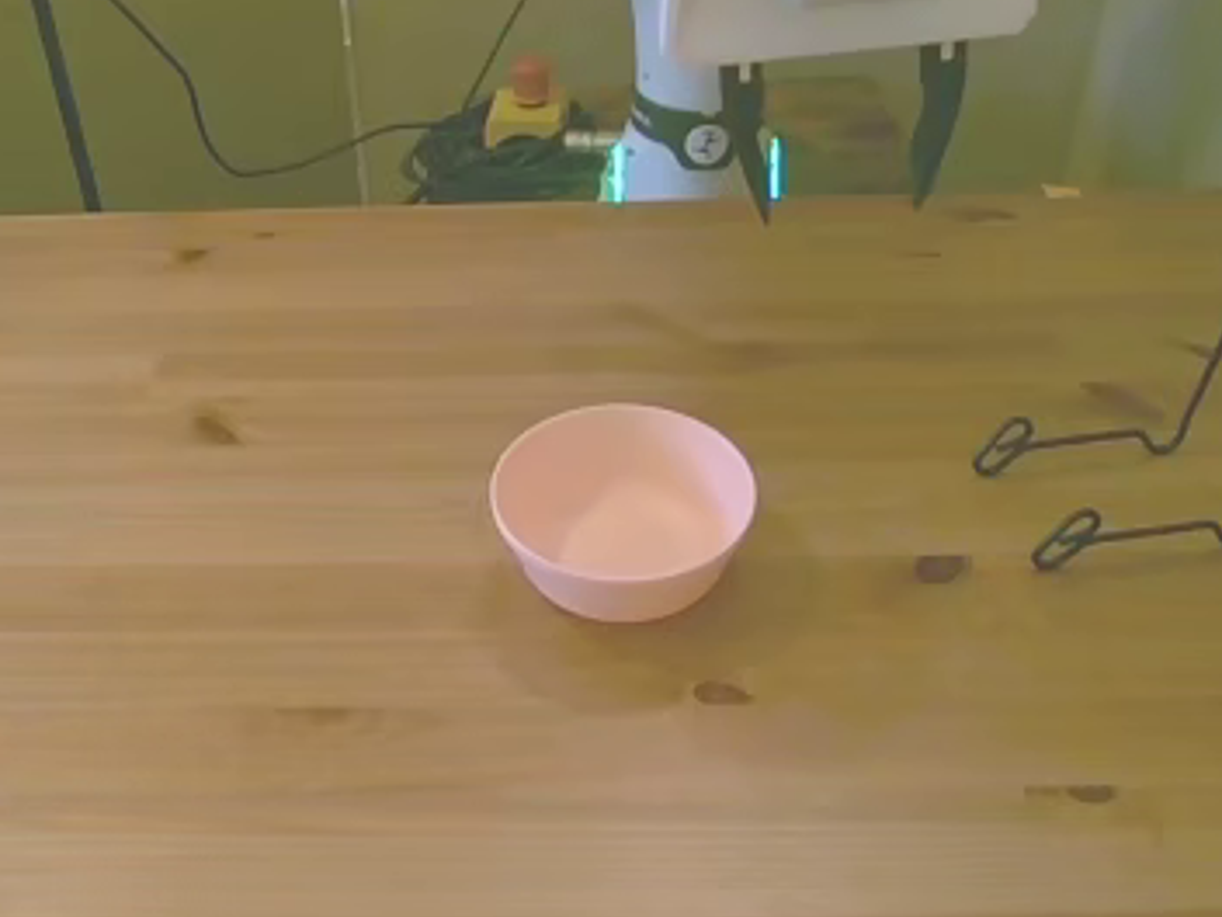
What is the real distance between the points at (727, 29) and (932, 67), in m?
0.115
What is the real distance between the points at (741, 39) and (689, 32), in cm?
2.8
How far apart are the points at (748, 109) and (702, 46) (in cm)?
4.7
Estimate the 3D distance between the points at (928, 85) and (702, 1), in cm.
13.4
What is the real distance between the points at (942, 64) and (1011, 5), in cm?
4.5
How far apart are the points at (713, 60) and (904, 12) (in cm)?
10.0
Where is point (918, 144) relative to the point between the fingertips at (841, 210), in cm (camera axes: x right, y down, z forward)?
3.7, -3.5, -2.2
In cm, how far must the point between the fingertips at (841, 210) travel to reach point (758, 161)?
6.3
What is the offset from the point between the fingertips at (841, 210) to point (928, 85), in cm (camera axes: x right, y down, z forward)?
3.5, -6.4, -4.5
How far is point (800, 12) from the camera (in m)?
0.710
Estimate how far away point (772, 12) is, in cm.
71.0
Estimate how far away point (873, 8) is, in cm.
71.0
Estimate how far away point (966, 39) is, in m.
0.725
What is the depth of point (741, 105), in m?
0.741
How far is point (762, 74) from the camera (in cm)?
73.3
